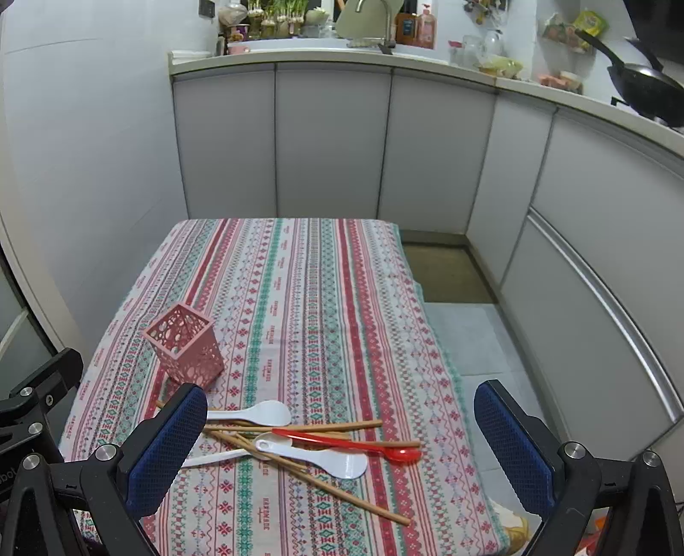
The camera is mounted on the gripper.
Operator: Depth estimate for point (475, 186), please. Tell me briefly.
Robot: Approximately 1270 millimetres.
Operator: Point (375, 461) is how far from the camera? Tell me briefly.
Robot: 360 millimetres, roughly.
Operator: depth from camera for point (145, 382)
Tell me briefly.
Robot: Depth: 409 millimetres.
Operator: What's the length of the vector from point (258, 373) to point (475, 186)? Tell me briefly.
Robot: About 1225 millimetres.
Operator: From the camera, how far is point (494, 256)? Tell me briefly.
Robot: Roughly 1124 millimetres from the viewpoint.
